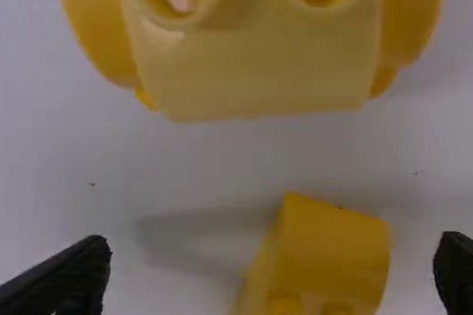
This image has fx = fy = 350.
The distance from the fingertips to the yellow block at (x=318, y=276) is 14mm.
